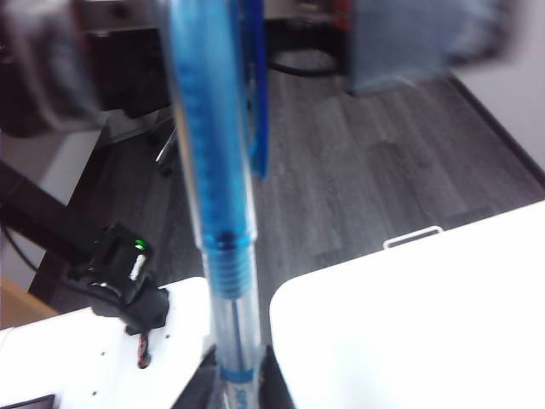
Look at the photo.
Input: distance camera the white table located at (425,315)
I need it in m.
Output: 0.49
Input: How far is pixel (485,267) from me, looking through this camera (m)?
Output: 0.51
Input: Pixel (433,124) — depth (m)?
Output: 1.75
